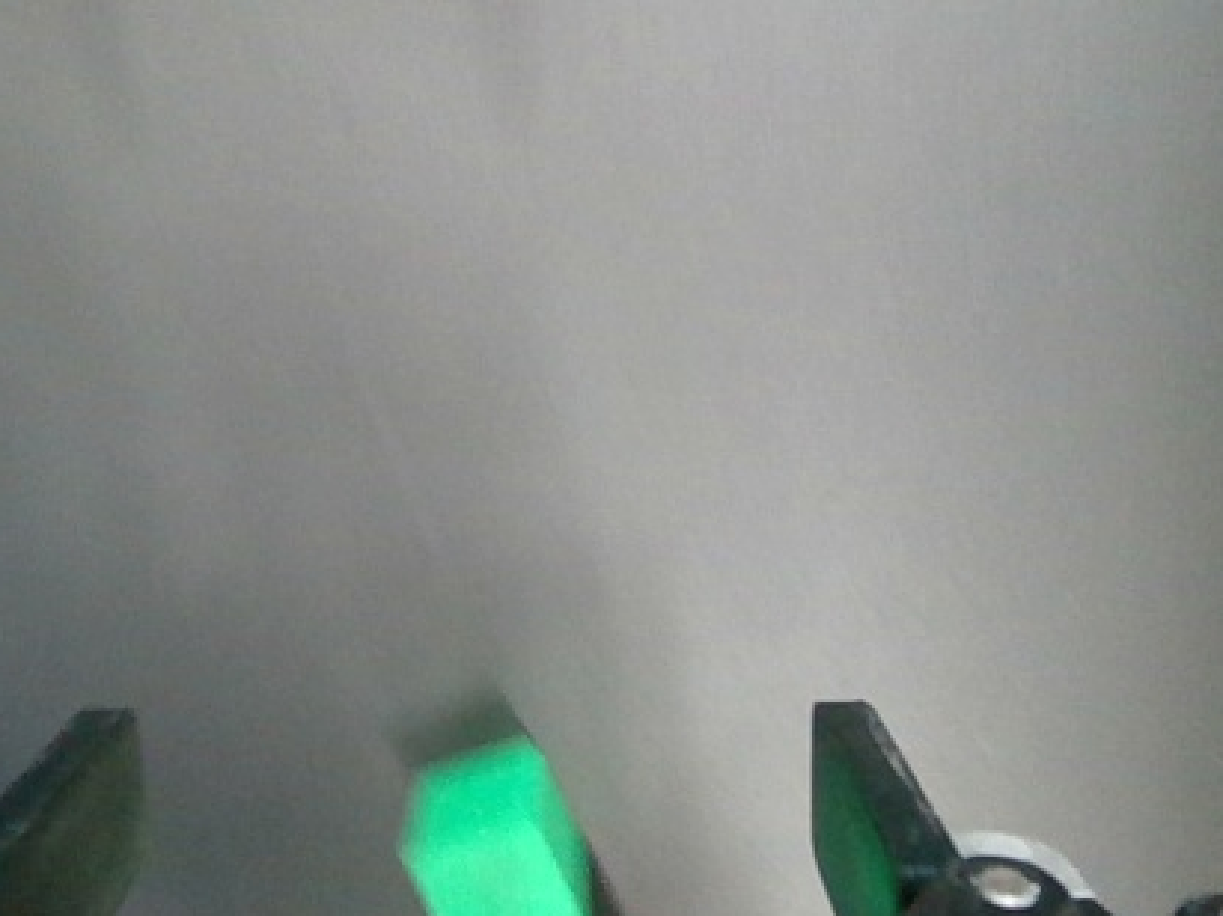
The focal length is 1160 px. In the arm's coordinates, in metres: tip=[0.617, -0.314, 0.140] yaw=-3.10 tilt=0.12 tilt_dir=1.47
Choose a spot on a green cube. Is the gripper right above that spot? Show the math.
Green cube: pixel (495, 855)
Going straight down, the gripper lands at: (522, 476)
Gap right in the image ~ -0.007 m
Gap up in the image ~ -0.084 m
Image right, in the arm's axes = (cos(yaw), sin(yaw)) = (cos(-3.10), sin(-3.10)) = (-0.999, -0.042)
Image up, in the arm's axes = (-sin(yaw), cos(yaw)) = (0.042, -0.999)
Move = gap right * image right + gap up * image up = -0.007 * (-0.999, -0.042) + (-0.084) * (0.042, -0.999) = (0.003, 0.084) m
Goal = tip + move = (0.617, -0.314) + (0.003, 0.084) = (0.620, -0.230) m
Distance to move = sqrt(0.003**2 + 0.084**2) = 0.084 m
Lined up (within 0.02 m)? 0.084 >= 0.02, so no
